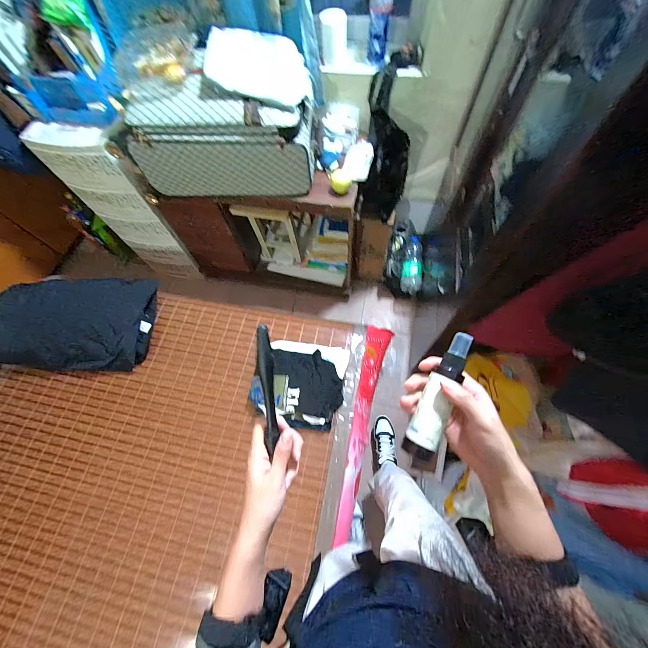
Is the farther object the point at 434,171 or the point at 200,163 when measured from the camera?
the point at 434,171

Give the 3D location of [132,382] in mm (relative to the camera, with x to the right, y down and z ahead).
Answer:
(-722, 221, 1097)

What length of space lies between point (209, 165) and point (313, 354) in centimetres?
70.5

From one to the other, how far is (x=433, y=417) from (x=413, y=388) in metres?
0.04

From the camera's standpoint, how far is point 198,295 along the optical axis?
1.72m

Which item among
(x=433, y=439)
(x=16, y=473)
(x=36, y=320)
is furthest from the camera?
(x=36, y=320)

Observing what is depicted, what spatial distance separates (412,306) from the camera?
61.68 inches

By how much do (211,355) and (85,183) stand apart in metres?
0.78

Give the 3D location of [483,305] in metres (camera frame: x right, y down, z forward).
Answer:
(0.424, -0.049, 0.775)

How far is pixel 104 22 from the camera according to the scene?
0.85 metres

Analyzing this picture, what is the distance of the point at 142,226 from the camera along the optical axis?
4.228 ft

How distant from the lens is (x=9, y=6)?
2.721ft

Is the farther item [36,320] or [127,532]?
[36,320]

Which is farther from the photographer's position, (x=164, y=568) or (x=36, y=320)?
(x=36, y=320)

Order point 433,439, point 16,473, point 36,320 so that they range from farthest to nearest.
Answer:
point 36,320
point 16,473
point 433,439

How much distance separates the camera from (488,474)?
1.089ft

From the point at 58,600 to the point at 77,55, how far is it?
64.31 inches

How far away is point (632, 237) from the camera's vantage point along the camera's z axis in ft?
1.51

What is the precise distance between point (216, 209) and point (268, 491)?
106.1cm

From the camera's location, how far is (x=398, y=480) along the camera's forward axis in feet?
2.67

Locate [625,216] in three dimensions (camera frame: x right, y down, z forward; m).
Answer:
(0.482, -0.173, 0.465)

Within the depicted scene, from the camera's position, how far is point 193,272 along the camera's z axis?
164.6 centimetres

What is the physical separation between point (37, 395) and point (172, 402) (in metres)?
0.52
